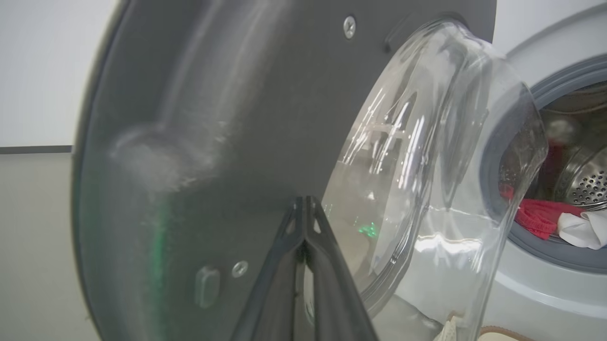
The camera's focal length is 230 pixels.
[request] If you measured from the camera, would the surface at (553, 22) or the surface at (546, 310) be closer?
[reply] The surface at (553, 22) is closer to the camera.
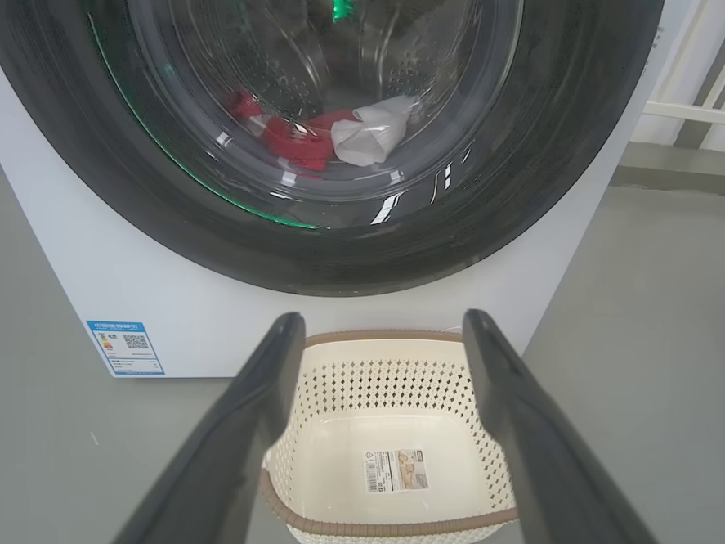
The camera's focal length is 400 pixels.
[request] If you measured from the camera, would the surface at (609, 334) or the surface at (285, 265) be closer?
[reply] The surface at (285, 265) is closer to the camera.
